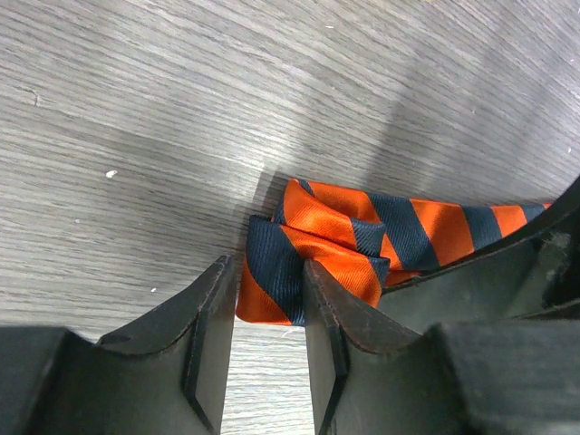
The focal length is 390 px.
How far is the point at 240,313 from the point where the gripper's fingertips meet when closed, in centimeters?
2.1

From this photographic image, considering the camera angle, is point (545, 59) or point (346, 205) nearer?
point (346, 205)

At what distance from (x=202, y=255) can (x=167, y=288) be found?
1.8cm

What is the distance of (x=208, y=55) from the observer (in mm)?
129

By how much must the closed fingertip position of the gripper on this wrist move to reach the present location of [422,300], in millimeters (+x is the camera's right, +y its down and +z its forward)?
(65, 16, 19)

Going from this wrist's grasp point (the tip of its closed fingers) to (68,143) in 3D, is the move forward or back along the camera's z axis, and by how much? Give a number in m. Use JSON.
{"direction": "back", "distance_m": 0.033}

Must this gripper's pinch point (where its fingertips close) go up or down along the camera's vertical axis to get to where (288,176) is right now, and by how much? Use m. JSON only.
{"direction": "up", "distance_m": 0.035}

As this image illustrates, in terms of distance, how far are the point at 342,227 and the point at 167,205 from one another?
6.5 centimetres

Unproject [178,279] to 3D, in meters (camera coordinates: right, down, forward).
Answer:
(-0.042, 0.023, 0.146)

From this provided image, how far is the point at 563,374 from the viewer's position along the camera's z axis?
33 mm

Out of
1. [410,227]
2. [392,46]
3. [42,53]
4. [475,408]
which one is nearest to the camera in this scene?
[475,408]

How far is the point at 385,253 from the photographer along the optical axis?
0.587 feet

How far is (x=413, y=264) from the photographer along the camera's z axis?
0.616ft

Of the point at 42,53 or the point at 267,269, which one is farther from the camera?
the point at 267,269

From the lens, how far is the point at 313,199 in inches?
5.80

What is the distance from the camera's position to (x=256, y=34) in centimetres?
13.4

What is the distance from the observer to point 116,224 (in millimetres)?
129

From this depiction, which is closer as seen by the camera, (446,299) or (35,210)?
(35,210)

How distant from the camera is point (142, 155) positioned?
0.127 meters

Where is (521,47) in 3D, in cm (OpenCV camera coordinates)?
(11.5, -8.5, 19.9)

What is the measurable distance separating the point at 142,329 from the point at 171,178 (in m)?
0.068

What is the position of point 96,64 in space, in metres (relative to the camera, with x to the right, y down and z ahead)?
(-0.058, -0.046, 0.114)

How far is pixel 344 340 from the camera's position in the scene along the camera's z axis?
7.4 centimetres

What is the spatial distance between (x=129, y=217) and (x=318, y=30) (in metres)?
0.096

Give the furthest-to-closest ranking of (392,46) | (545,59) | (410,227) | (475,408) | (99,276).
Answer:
(545,59), (410,227), (392,46), (99,276), (475,408)

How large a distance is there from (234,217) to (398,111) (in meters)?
0.086

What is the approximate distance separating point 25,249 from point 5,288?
1.4 cm
